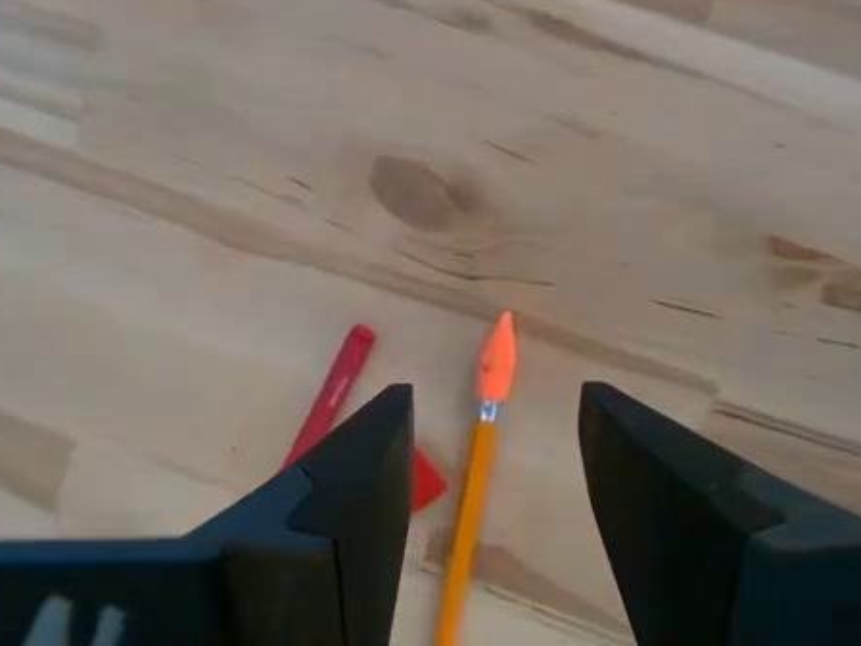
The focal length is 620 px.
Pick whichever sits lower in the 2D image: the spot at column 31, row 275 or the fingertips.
the fingertips
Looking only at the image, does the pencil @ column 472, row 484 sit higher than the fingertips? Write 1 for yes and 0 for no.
0
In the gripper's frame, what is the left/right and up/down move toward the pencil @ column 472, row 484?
left 0.2 cm, down 6.3 cm
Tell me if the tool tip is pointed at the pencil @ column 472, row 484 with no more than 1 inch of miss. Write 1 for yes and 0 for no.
0
